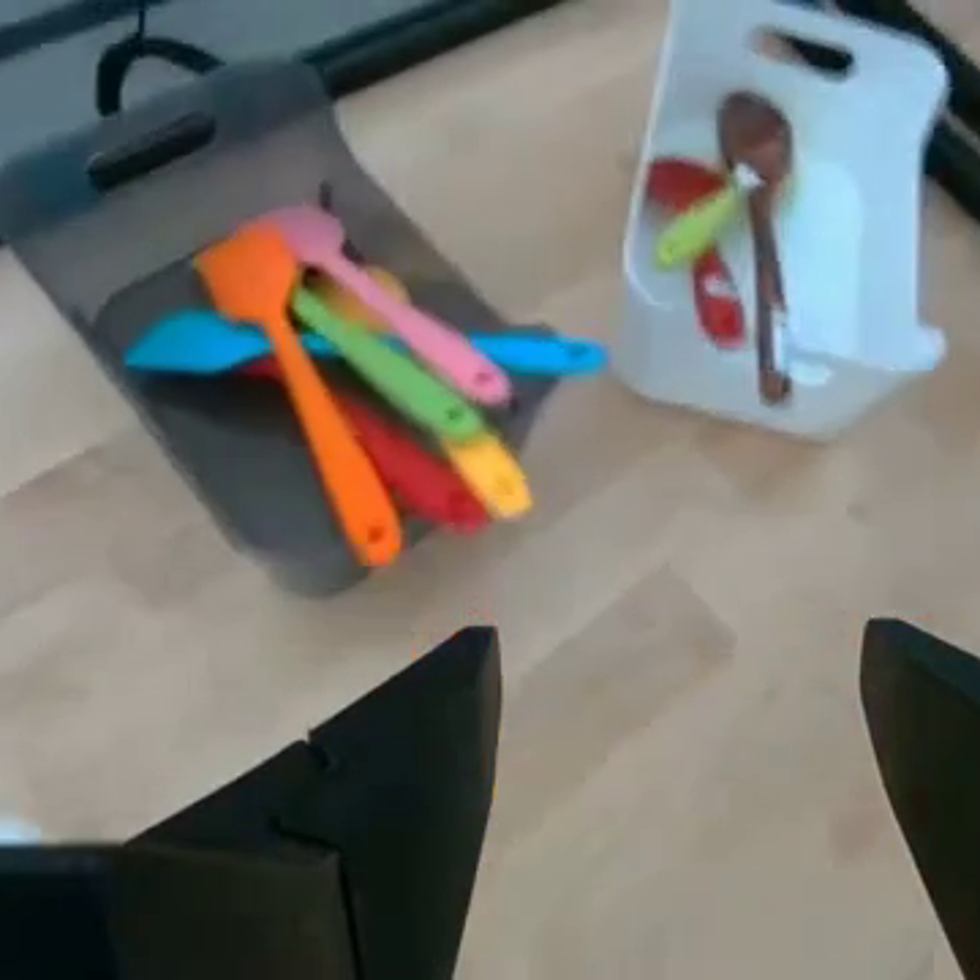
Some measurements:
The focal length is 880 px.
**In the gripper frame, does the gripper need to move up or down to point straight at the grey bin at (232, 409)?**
down

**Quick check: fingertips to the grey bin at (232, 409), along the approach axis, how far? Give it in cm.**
28.1

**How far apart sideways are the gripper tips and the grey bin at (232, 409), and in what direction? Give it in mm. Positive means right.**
-170

